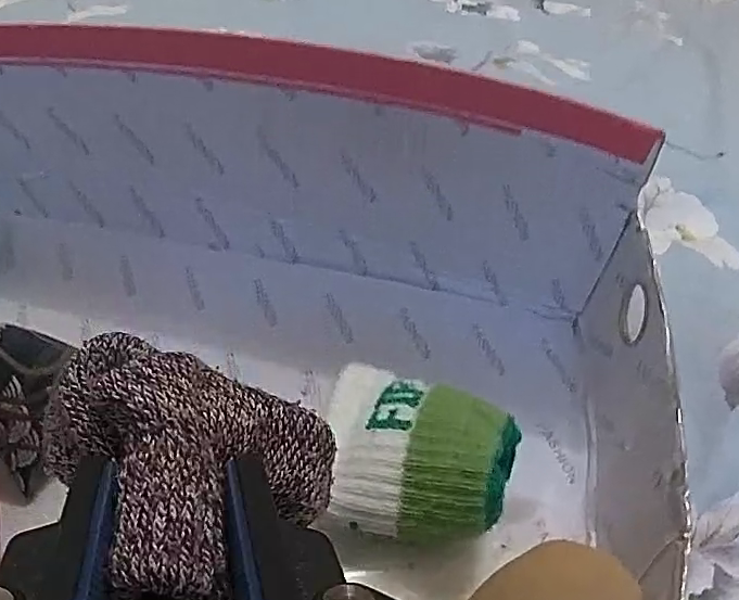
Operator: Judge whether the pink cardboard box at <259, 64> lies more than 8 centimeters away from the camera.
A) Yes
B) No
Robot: A) Yes
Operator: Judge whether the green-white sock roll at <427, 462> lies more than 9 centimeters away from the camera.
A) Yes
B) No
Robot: A) Yes
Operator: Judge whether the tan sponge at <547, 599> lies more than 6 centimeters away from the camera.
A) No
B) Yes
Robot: B) Yes
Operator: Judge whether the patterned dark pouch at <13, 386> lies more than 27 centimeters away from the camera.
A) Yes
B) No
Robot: B) No
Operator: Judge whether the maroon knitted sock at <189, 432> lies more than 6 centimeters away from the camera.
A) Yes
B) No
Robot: A) Yes
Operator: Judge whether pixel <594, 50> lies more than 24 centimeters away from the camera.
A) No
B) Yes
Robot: B) Yes
